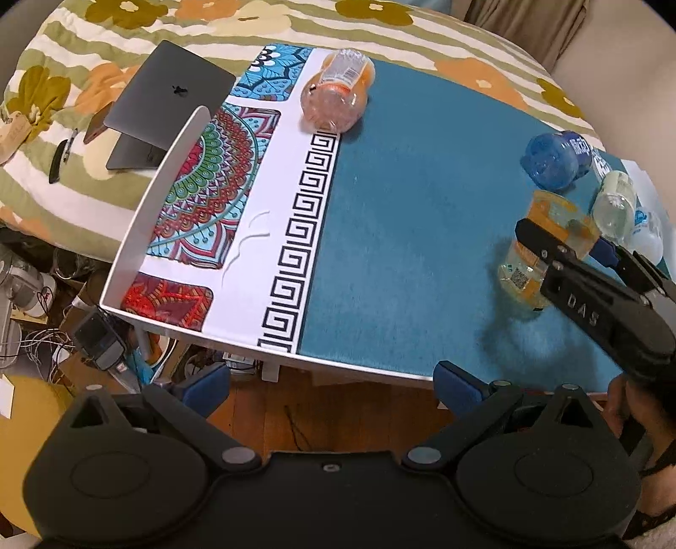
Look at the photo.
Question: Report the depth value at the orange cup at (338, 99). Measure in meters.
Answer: Measured from the camera, the orange cup at (338, 99) is 0.230 meters away.

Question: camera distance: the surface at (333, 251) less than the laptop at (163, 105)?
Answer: yes

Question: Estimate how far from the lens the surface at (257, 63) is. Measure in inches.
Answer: From the lens, the surface at (257, 63) is about 12.0 inches away.

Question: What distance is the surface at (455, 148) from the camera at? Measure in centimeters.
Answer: From the viewpoint of this photo, the surface at (455, 148) is 29.0 centimeters away.

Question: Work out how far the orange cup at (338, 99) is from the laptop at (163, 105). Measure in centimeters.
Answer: The orange cup at (338, 99) and the laptop at (163, 105) sit about 39.9 centimeters from each other.

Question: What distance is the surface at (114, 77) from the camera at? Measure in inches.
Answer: Relative to the camera, the surface at (114, 77) sits at a depth of 20.8 inches.

